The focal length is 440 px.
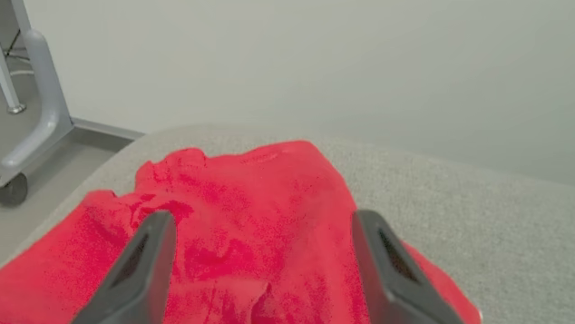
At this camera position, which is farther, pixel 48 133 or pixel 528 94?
pixel 48 133

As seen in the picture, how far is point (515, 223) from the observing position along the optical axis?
0.299 metres

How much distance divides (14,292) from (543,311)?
10.16 inches

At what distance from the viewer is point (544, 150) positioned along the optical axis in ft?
2.073

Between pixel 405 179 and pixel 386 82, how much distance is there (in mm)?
344

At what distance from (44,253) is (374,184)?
21.7 centimetres

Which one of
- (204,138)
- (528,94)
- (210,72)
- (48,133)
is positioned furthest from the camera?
(48,133)

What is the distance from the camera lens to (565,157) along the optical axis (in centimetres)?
62.8

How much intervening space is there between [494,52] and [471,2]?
0.071 meters

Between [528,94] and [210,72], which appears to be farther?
[210,72]

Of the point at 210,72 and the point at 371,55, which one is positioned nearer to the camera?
the point at 371,55

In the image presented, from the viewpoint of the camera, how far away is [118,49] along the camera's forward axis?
76.5 cm

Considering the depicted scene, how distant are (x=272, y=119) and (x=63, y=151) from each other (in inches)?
21.92

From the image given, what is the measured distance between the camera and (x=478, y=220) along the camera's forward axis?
0.299 metres

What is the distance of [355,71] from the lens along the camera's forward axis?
656 millimetres

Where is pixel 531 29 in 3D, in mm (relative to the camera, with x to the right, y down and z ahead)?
(297, -161, 558)

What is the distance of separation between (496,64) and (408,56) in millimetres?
112

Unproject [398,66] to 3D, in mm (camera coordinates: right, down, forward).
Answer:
(154, -131, 633)

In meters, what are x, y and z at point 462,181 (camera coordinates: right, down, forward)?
(0.131, 0.015, 0.338)

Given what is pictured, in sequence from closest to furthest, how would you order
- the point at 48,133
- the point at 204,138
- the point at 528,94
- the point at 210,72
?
the point at 204,138 → the point at 528,94 → the point at 210,72 → the point at 48,133

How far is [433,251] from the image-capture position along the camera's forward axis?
26.8 cm

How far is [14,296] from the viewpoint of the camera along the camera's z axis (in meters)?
0.171

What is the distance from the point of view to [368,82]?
2.161ft
